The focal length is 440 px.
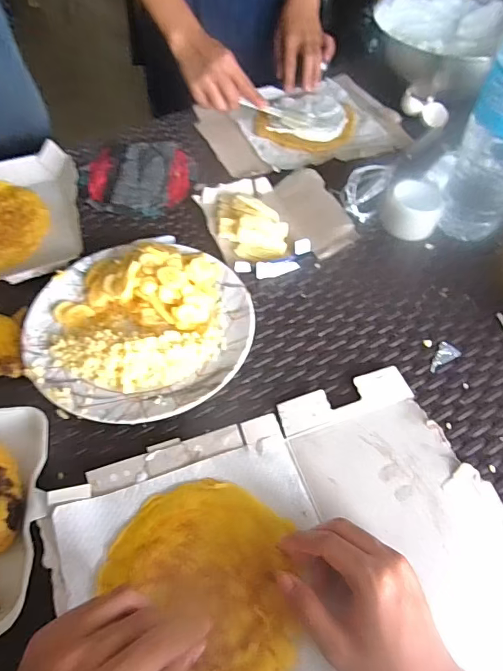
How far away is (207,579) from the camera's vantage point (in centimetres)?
31.6

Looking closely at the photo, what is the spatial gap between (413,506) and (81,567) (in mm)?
271

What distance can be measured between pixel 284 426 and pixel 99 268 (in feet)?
0.875

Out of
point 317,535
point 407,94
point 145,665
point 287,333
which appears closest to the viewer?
point 145,665

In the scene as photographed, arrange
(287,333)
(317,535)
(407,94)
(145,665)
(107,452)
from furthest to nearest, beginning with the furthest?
(407,94) > (287,333) > (107,452) > (317,535) > (145,665)

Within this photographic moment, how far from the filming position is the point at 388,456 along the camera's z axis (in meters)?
0.379

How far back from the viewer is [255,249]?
1.726 feet

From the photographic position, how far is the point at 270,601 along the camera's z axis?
304mm

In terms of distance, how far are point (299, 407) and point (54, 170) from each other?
17.96 inches

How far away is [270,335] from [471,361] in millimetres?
209

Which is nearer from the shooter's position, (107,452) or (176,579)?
(176,579)

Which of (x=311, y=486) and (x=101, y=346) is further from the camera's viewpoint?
(x=101, y=346)

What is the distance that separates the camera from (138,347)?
1.357 feet

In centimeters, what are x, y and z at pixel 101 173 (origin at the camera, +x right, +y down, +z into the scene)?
(-19.6, -21.0, 60.9)

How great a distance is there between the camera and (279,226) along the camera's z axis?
0.536 m

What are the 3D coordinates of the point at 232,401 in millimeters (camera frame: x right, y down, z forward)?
(-18, 66, 420)

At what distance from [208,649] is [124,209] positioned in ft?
1.621

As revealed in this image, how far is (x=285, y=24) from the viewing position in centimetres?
73.6

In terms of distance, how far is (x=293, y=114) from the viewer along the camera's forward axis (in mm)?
667

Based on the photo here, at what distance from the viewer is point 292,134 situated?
0.662 meters

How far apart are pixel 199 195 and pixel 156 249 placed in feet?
0.460

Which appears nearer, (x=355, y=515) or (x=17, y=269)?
(x=355, y=515)

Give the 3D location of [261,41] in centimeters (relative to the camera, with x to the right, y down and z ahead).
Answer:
(1.8, -48.3, 77.9)
